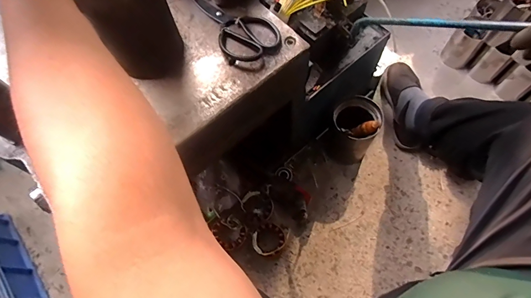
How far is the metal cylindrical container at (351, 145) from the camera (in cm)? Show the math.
Opposite edges: (370, 98), (331, 159)
Actual span ≈ 19.1 cm
Span in the image = sqrt((370 - 331)^2 + (159 - 98)^2) = 72 px
Focal length ≈ 330 px
Distance = focal length * actual span / span in the image = 330 * 19.1 / 72 = 87.5 cm
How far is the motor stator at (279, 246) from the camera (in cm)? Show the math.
Opposite edges: (251, 239), (287, 239)
Actual span ≈ 9.1 cm
Span in the image = 287 - 251 = 36 px
Distance = focal length * actual span / span in the image = 330 * 9.1 / 36 = 83.4 cm
